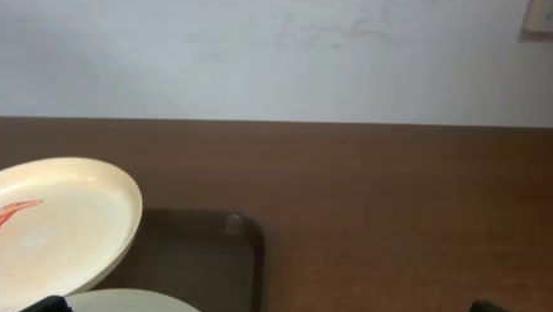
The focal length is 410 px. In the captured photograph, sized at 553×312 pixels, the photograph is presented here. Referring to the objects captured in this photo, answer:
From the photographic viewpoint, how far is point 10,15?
55.4 centimetres

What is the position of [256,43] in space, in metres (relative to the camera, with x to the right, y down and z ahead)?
(-0.028, -0.154, 0.571)

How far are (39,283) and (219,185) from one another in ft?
0.665

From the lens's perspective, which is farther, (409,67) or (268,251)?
(409,67)

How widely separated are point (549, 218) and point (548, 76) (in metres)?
0.265

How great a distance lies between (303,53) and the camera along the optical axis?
0.577m

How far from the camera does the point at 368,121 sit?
62.3 centimetres

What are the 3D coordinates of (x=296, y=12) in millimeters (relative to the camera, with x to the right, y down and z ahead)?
(27, -190, 551)

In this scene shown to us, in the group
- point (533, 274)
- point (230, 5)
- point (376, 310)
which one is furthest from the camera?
point (230, 5)

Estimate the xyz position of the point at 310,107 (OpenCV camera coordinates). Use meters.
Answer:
(0.050, -0.072, 0.615)

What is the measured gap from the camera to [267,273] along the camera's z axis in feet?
1.104

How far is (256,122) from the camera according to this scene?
0.623 metres

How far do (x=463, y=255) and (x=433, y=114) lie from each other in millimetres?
300

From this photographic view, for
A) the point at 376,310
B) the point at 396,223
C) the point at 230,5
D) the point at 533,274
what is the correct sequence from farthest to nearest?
the point at 230,5, the point at 396,223, the point at 533,274, the point at 376,310

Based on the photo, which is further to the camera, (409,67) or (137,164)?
(409,67)

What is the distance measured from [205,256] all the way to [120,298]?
0.270 feet

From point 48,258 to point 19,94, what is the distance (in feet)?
1.240

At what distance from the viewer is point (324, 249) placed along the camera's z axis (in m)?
0.370

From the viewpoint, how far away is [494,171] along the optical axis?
0.500 metres

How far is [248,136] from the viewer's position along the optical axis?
0.577 meters

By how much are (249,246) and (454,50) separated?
405 millimetres

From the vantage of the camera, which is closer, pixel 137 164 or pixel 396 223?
pixel 396 223

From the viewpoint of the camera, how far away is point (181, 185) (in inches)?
18.13
